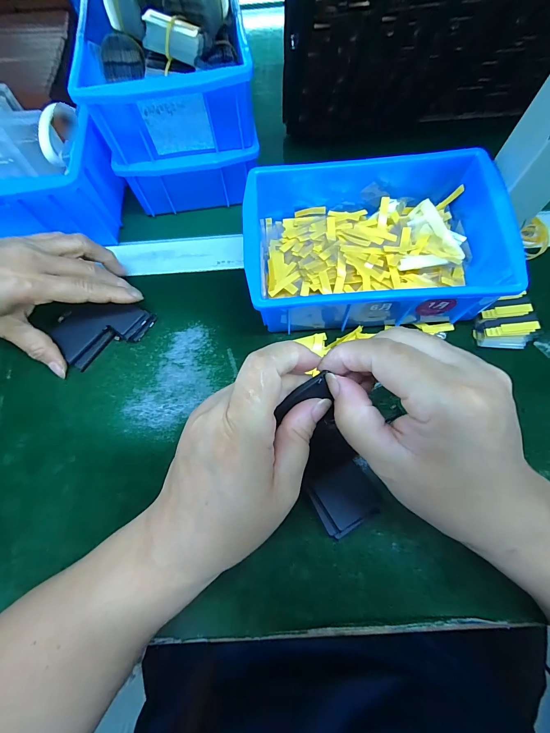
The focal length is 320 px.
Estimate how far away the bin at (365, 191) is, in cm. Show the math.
Endpoints: (243, 254), (520, 229)
True span ≈ 23.7 cm
Span in pixels = √((520 - 243)² + (254 - 229)²) = 278 px
Distance from the camera = focal length · true span / span in pixels = 320 · 23.7 / 278 = 27.3 cm
